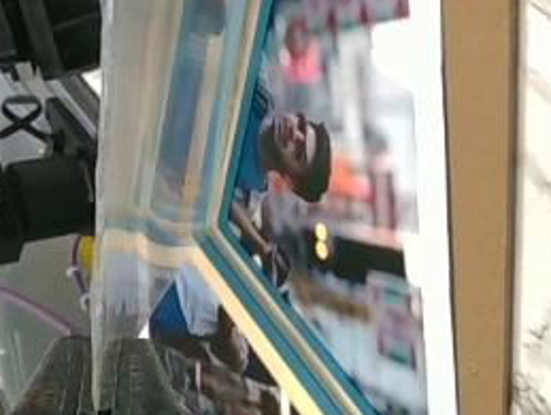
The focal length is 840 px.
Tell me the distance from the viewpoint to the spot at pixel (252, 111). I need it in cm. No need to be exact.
42
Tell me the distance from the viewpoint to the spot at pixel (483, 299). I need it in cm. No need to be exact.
31
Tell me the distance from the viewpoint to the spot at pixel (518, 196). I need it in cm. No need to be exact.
30
